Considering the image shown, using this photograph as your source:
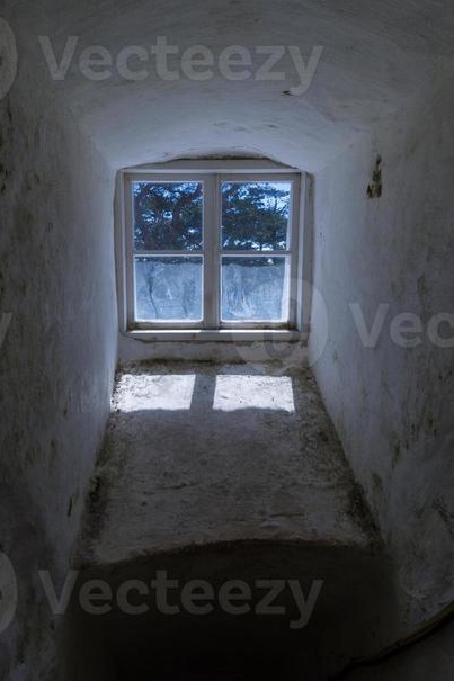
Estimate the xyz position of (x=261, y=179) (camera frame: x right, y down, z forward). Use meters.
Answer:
(0.21, -1.01, 3.70)

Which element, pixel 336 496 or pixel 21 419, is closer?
pixel 21 419

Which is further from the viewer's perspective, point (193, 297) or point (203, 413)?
point (193, 297)

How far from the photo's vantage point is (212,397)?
3.20 m

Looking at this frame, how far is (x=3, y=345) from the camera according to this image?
1254 millimetres

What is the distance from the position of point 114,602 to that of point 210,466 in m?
0.66

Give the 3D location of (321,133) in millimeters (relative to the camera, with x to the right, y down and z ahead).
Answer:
(409, -909, 2605)

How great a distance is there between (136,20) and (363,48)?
62 cm

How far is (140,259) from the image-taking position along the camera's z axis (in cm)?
373

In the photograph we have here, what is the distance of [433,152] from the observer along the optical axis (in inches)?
64.9

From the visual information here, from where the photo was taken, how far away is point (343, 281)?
9.12ft

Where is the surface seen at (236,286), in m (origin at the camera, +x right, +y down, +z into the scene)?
(0.05, -0.35, 3.85)

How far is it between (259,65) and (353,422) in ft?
4.64

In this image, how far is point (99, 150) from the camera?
260 cm

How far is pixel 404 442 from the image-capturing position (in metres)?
1.85

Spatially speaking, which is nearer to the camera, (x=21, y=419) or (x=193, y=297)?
(x=21, y=419)

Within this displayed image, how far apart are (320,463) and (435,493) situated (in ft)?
3.20

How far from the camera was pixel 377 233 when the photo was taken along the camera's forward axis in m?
2.19

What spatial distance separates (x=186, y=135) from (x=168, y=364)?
142 centimetres

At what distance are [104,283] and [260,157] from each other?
52.9 inches

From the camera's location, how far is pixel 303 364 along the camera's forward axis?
367cm

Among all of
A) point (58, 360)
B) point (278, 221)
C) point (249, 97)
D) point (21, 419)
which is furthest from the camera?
point (278, 221)

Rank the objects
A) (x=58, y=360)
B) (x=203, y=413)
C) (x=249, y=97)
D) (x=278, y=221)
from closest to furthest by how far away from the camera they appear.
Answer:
1. (x=58, y=360)
2. (x=249, y=97)
3. (x=203, y=413)
4. (x=278, y=221)
